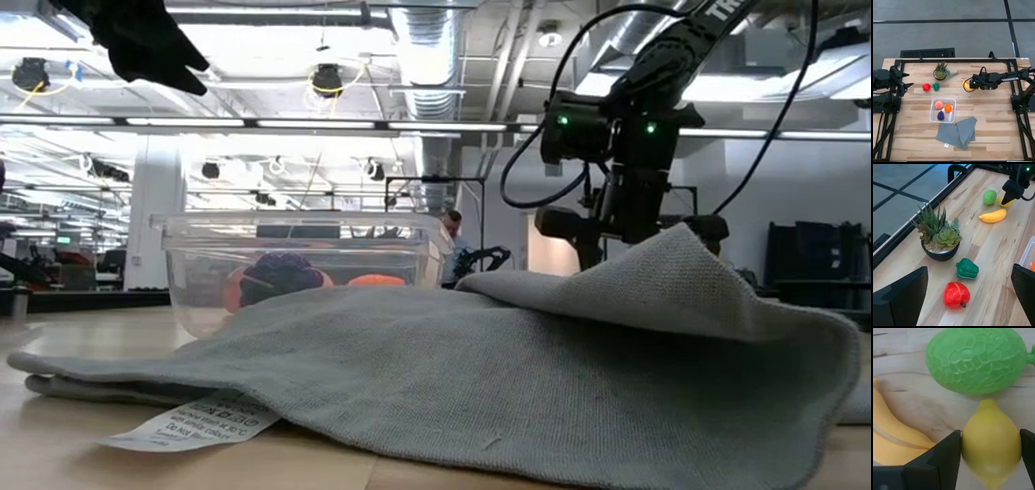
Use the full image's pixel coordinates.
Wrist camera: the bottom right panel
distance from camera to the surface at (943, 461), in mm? about 68 millimetres
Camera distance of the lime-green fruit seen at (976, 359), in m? about 0.084 metres
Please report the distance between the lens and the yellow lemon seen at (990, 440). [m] about 0.086 metres
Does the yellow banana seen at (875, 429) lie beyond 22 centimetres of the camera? no
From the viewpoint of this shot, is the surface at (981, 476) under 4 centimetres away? no
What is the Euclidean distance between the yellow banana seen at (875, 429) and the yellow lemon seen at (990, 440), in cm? about 8.9 centimetres
